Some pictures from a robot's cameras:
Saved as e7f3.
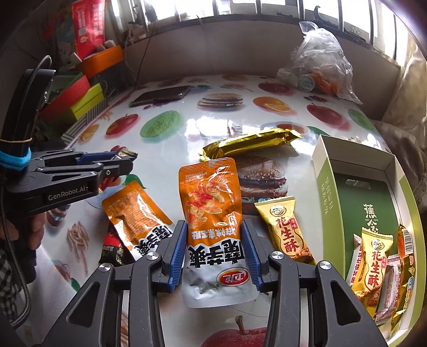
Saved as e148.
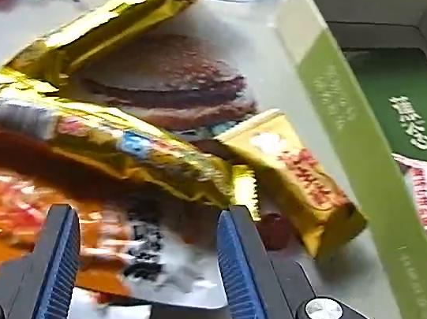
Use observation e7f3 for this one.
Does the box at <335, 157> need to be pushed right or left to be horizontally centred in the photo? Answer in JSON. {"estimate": "left"}
